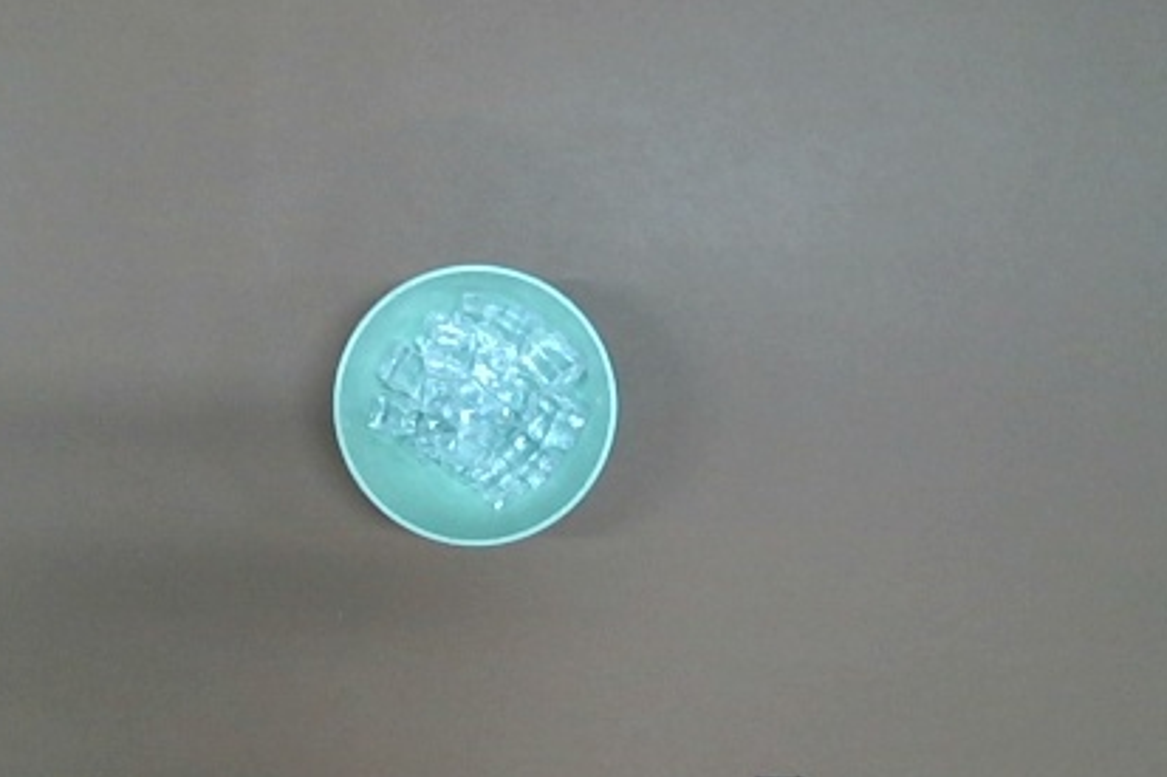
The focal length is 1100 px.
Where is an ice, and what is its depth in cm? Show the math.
Pixel: (481, 394)
Edges: (408, 342), (572, 448)
Apparent size = √((572 − 408)² + (448 − 342)²) = 195 px
Actual size ≈ 9.6 cm
Distance = focal length × actual size / apparent size = 1100 × 9.6 / 195 = 54.2 cm
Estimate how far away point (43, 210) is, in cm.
55.7
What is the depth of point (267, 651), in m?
0.58
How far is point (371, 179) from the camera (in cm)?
55.5
